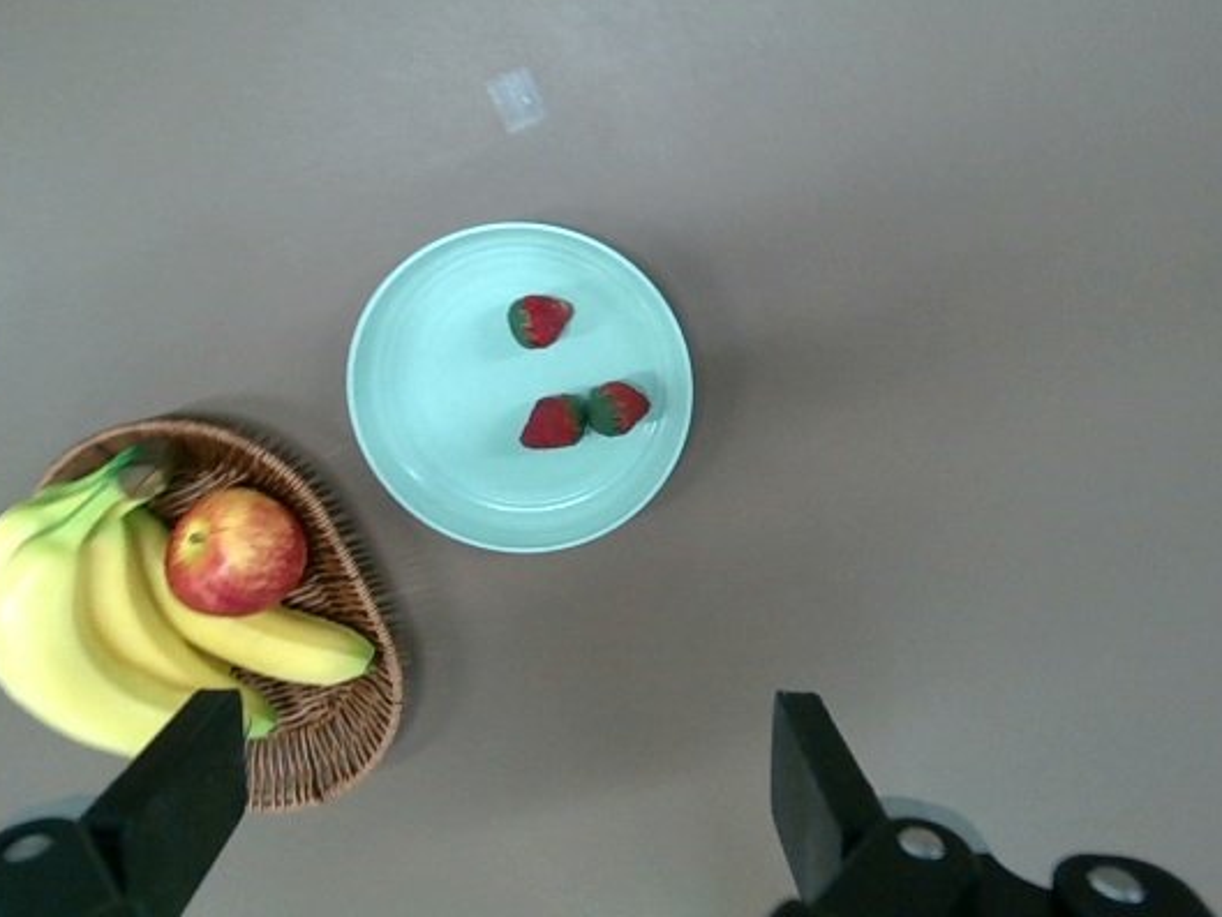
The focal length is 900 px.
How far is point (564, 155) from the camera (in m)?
0.50
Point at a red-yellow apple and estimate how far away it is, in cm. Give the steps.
Position in the image: (236, 553)
Opposite edges: (167, 550), (308, 550)
Size in the image = 308 - 167 = 141 px
Physical size ≈ 7.9 cm
Depth = focal length · physical size / size in the image = 900 · 7.9 / 141 = 50.4 cm
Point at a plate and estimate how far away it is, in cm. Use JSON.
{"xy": [433, 407], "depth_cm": 53.8}
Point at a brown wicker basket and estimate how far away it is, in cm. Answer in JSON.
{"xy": [338, 731], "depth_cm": 59.3}
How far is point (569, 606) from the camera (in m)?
0.57
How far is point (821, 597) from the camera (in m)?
0.56
